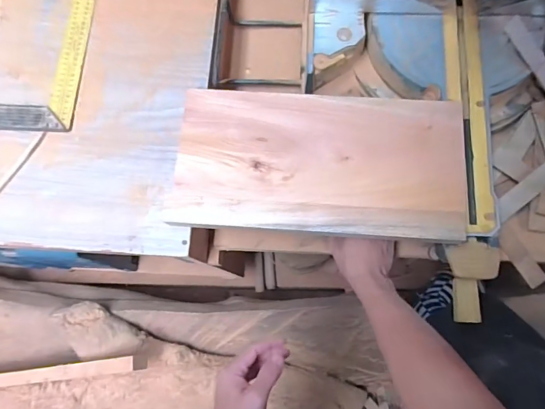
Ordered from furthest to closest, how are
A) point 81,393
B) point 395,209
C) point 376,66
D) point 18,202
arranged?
point 81,393
point 376,66
point 18,202
point 395,209

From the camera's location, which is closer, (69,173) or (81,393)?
(69,173)

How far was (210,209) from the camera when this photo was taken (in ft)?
1.838

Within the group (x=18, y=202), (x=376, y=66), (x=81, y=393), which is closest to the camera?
(x=18, y=202)

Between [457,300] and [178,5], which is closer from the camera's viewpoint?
[457,300]

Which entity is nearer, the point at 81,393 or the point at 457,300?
the point at 457,300

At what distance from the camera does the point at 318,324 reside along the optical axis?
0.999 metres

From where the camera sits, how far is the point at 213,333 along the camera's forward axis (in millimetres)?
1061

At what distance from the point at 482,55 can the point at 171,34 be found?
529 millimetres

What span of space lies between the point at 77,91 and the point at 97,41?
0.097 m

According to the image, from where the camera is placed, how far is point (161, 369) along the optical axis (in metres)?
1.025

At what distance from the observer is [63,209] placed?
60.7 cm

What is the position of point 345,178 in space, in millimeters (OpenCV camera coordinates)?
(107, -37, 557)

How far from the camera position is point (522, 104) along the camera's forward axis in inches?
25.93

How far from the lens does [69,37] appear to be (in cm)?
68.6

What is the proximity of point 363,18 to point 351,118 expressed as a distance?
223 mm

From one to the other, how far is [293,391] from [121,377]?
47.4 centimetres

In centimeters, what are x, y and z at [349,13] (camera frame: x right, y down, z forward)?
(13.5, -33.1, 67.1)

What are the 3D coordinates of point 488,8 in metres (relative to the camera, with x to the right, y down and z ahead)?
(0.365, -0.329, 0.638)

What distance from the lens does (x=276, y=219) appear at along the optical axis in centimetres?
54.9

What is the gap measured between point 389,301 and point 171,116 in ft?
1.459

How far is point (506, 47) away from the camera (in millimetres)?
629

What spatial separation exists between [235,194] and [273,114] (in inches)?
5.40
